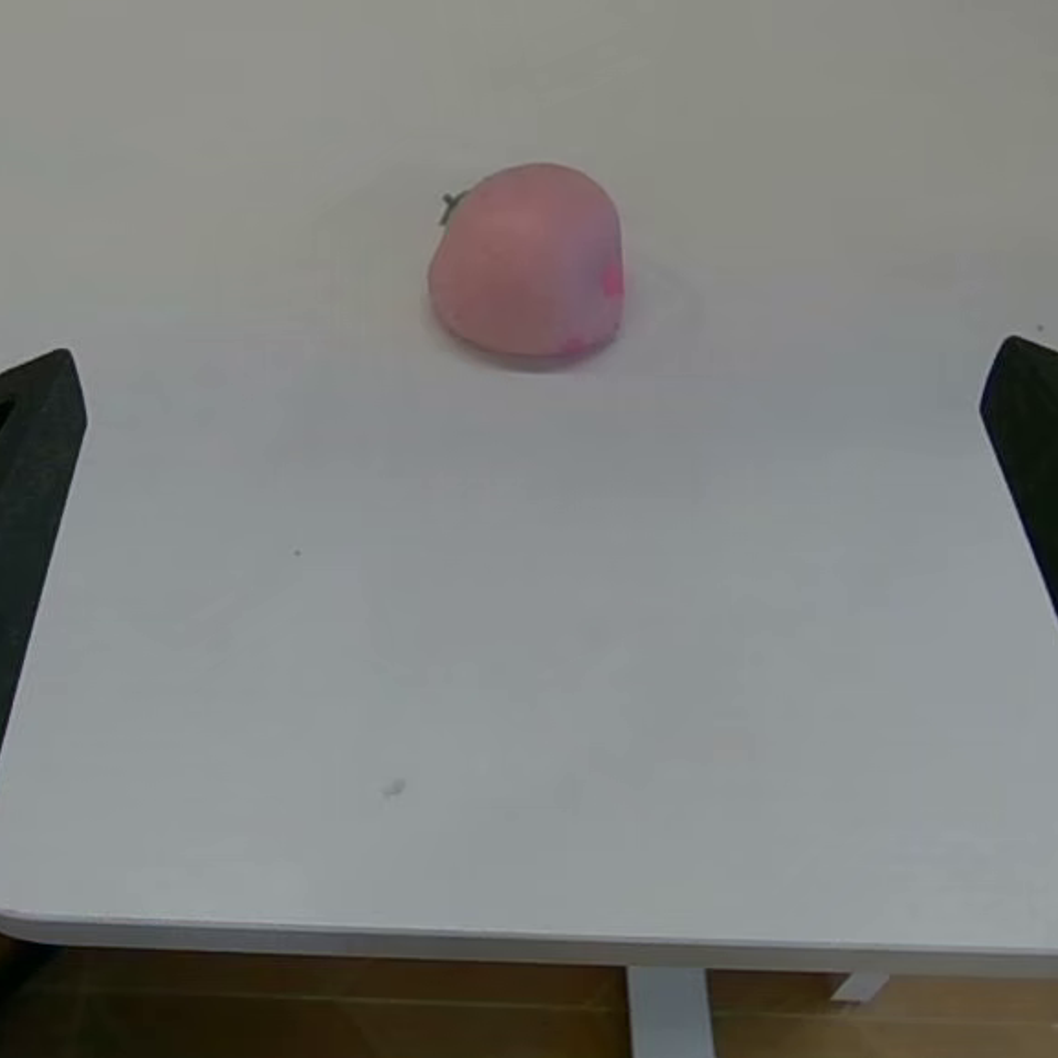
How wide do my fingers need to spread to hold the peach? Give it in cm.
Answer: 5.8 centimetres
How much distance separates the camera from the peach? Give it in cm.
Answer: 34.4 centimetres
